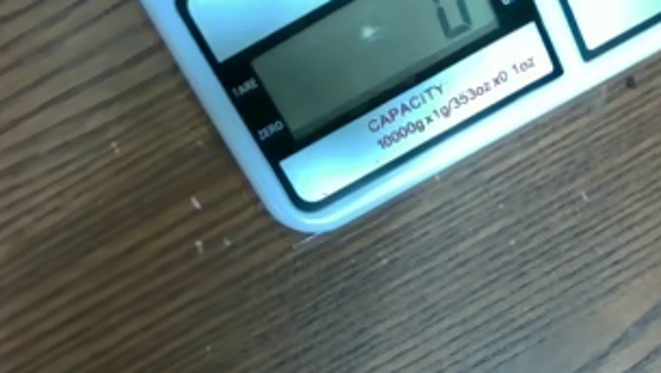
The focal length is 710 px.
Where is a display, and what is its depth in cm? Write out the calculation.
Location: (367, 48)
Edge pixels: (356, 1), (401, 82)
Size in the image = √((401 - 356)² + (82 - 1)²) = 93 px
Actual size ≈ 2.0 cm
Distance = focal length × actual size / size in the image = 710 × 2.0 / 93 = 15.3 cm
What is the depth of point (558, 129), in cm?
17.8
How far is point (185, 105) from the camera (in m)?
0.167
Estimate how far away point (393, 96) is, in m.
0.155
